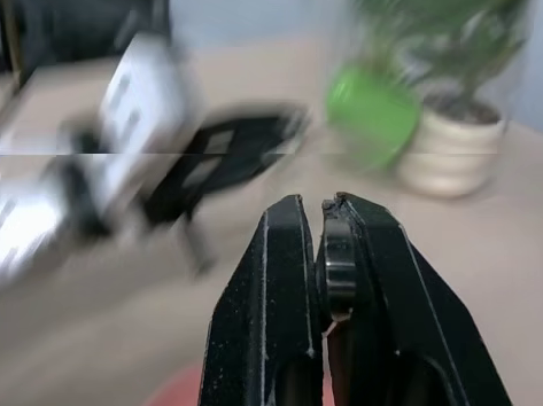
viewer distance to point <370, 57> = 0.405 meters
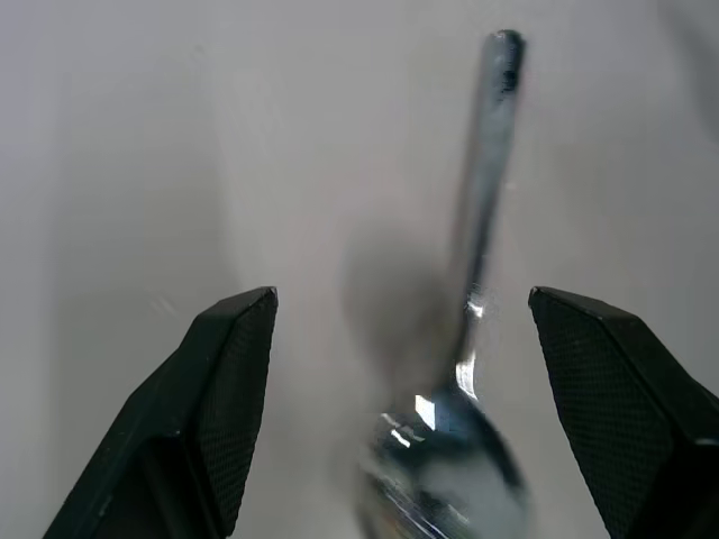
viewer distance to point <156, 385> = 0.064 meters
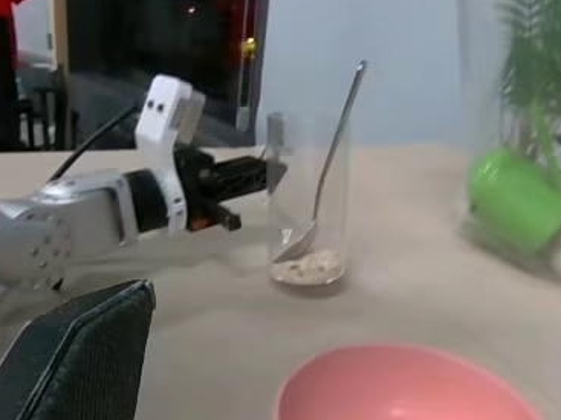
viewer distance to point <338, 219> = 0.472 meters
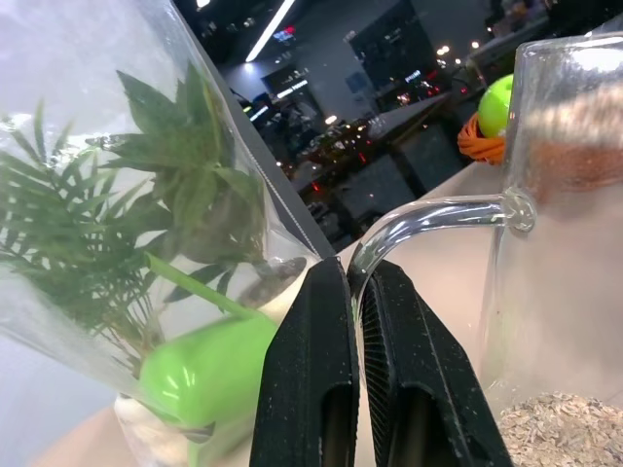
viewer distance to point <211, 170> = 0.243 meters
